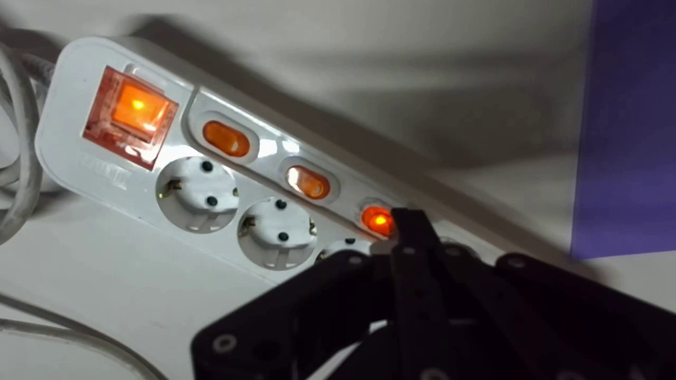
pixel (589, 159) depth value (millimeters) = 216
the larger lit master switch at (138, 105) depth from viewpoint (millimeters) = 170
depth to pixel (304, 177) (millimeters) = 183
